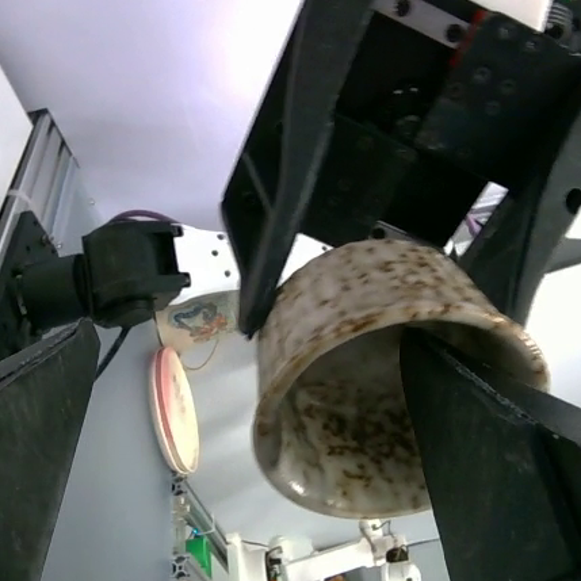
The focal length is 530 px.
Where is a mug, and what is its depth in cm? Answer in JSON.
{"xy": [335, 447], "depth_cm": 14.9}
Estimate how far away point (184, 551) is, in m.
0.800
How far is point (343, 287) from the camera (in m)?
0.121
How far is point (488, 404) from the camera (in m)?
0.090
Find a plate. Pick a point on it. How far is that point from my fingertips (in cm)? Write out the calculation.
Where the fingertips would meet: pixel (247, 334), depth ≈ 14.9 cm
Plate: pixel (172, 409), depth ≈ 85.3 cm
Ahead = object depth − fingertip depth = 85.3 − 14.9 = 70.4 cm
Right of the fingertips ≈ -14.9 cm
Down from the fingertips ≈ 20.5 cm
Distance = √(ahead² + right² + down²) = √(70.4² + (-14.9)² + 20.5²) = 74.8 cm
